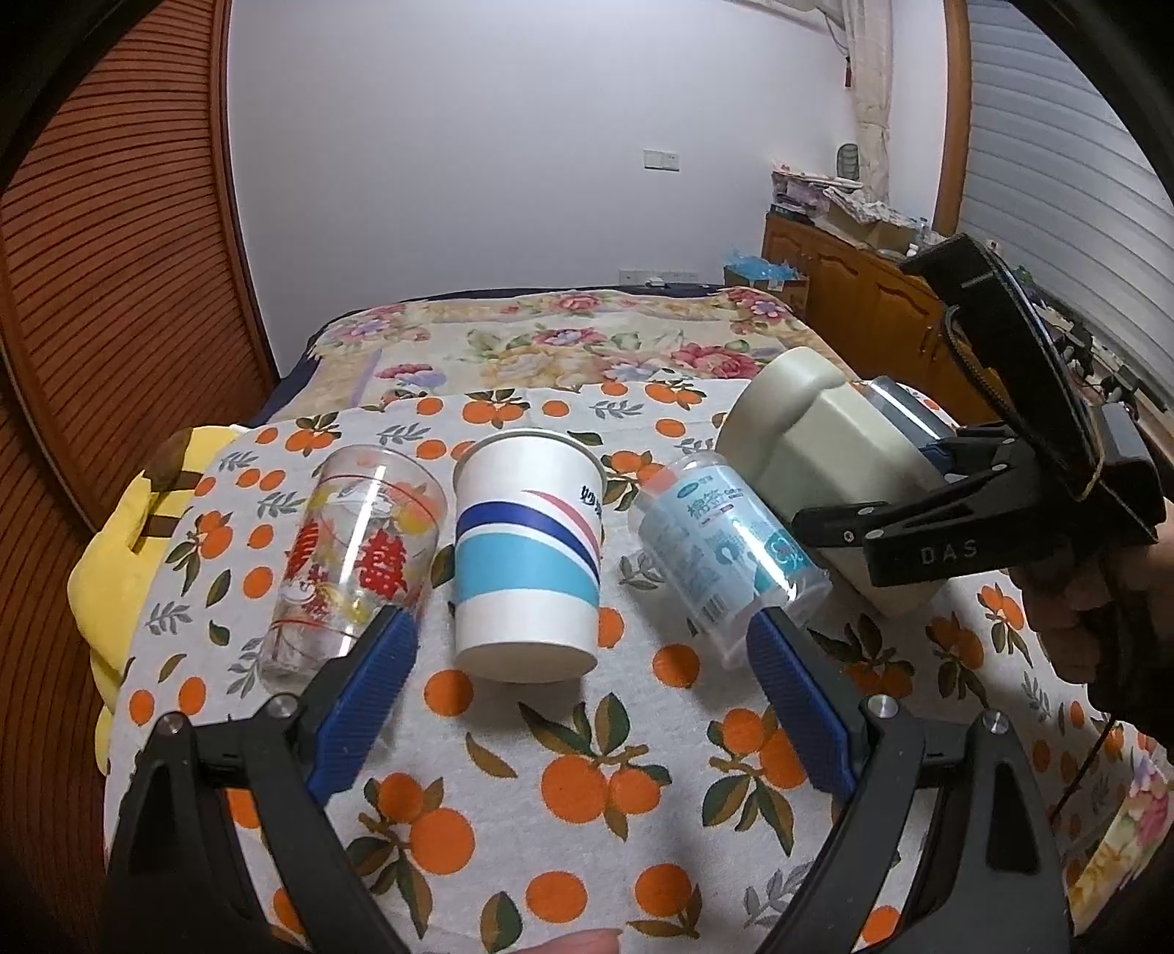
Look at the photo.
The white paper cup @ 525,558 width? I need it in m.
0.055m
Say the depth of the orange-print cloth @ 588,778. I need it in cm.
Depth: 14.3cm.
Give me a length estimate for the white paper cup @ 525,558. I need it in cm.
Looks like 10.1cm.
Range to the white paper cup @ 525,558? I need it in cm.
Somewhere near 15.0cm.
